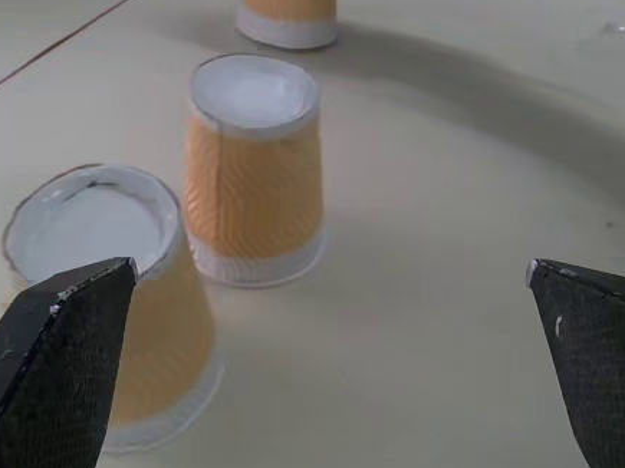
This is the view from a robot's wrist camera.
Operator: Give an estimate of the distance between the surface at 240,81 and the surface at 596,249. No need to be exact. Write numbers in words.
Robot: twenty centimetres
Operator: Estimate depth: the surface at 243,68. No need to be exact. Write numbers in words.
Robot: twenty-three centimetres
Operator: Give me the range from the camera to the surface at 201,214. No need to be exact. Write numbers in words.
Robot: twenty-four centimetres
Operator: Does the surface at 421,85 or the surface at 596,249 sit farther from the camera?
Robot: the surface at 421,85
